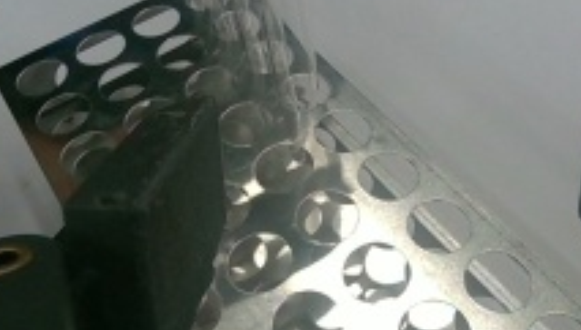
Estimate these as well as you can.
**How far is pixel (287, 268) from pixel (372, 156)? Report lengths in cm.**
That's roughly 5 centimetres.

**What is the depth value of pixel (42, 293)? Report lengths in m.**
Estimated at 0.07 metres.

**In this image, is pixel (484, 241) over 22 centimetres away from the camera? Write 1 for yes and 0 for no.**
0

